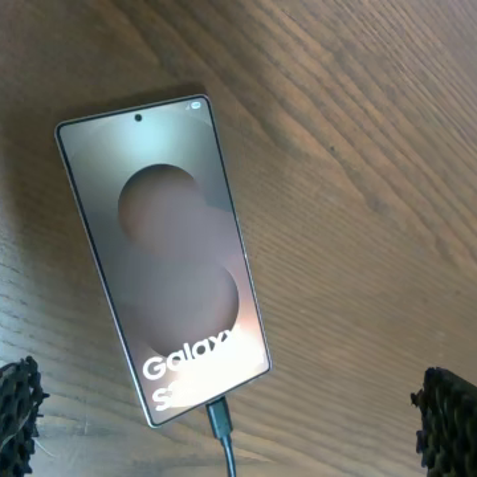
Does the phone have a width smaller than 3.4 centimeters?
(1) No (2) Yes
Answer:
(1) No
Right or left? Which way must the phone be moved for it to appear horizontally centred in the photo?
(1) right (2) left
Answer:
(1) right
